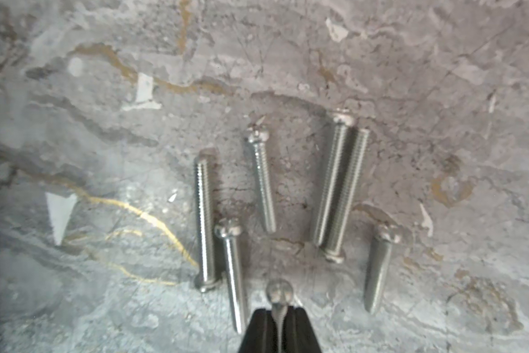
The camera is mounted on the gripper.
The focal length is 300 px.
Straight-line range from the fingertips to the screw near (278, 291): 18 mm.
